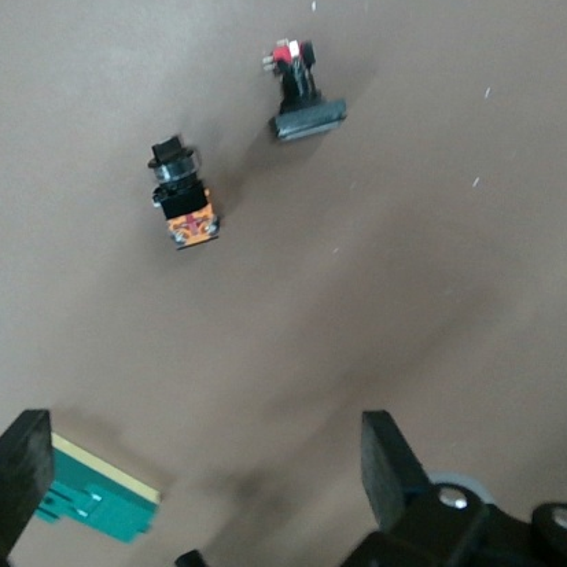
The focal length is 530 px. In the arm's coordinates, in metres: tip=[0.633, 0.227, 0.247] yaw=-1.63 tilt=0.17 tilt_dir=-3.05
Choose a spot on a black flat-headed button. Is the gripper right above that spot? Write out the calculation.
Black flat-headed button: pixel (298, 94)
Going straight down, the gripper lands at: (207, 230)
Offset right in the image: about 0.065 m
Offset up in the image: about 0.095 m
Image right, in the arm's axes = (cos(yaw), sin(yaw)) = (cos(-1.63), sin(-1.63)) = (-0.059, -0.998)
Image up, in the arm's axes = (-sin(yaw), cos(yaw)) = (0.998, -0.059)
Move = offset right * image right + offset up * image up = 0.065 * (-0.059, -0.998) + 0.095 * (0.998, -0.059) = (0.091, -0.070) m
Target = tip + move = (0.633, 0.227) + (0.091, -0.070) = (0.724, 0.157) m
Distance to move = sqrt(0.091^2 + (-0.070)^2) = 0.115 m
Lined up (within 0.02 m)? 0.115 >= 0.02, so no
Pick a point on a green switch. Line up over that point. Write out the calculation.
Green switch: pixel (99, 497)
Going straight down, the gripper lands at: (207, 230)
Offset right in the image: about -0.098 m
Offset up in the image: about -0.234 m
Image right, in the arm's axes = (cos(yaw), sin(yaw)) = (cos(-1.63), sin(-1.63)) = (-0.059, -0.998)
Image up, in the arm's axes = (-sin(yaw), cos(yaw)) = (0.998, -0.059)
Move = offset right * image right + offset up * image up = -0.098 * (-0.059, -0.998) + (-0.234) * (0.998, -0.059) = (-0.228, 0.112) m
Target = tip + move = (0.633, 0.227) + (-0.228, 0.112) = (0.405, 0.339) m
Distance to move = sqrt((-0.228)^2 + 0.112^2) = 0.254 m
Already lined up (within 0.02 m)? 0.254 >= 0.02, so no
